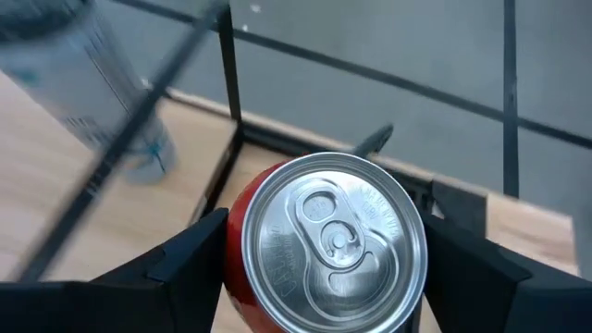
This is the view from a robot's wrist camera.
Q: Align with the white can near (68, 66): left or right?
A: Left for the white can near (68, 66).
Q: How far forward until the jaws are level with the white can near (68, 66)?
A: That'd be 58 millimeters.
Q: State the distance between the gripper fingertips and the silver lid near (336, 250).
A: Around 26 millimeters to the silver lid near (336, 250).
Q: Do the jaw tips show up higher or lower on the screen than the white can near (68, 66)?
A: In the image, the jaw tips appear lower than the white can near (68, 66).
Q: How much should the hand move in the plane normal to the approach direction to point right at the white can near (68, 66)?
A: Go 121 millimeters left and 51 millimeters up.
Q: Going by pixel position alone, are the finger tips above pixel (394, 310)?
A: Yes.
